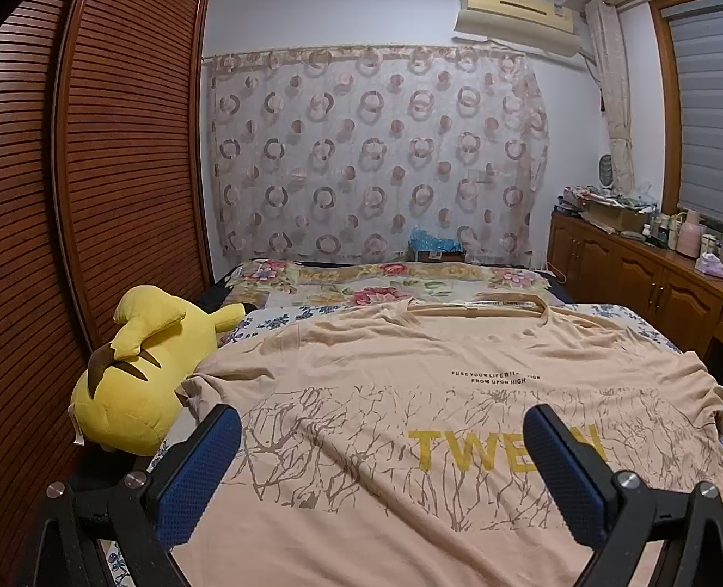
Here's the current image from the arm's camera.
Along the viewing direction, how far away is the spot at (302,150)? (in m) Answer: 2.039 metres
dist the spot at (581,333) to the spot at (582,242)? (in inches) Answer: 69.1 inches
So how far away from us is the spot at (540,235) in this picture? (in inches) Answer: 85.1 inches
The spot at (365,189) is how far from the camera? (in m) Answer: 2.119 metres
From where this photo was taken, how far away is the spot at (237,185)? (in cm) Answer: 212.2 centimetres
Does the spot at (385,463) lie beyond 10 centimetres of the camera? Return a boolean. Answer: true
